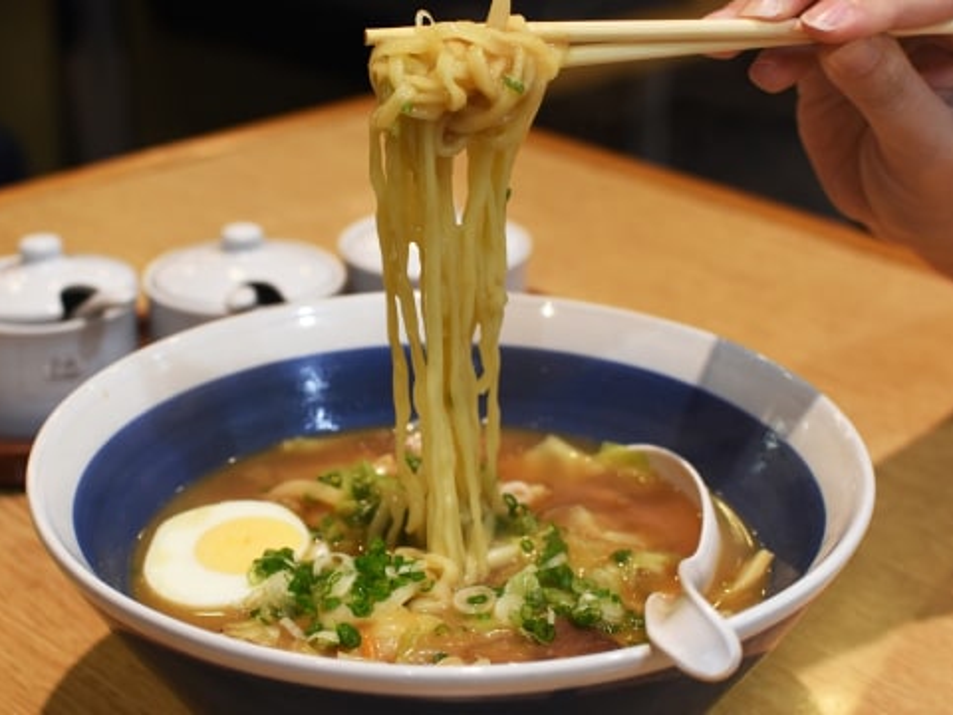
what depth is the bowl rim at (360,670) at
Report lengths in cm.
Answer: Looks like 49.1 centimeters.
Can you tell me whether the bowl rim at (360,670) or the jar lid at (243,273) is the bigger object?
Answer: That's the bowl rim.
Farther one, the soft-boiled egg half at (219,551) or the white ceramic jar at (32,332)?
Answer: The white ceramic jar, I'd say.
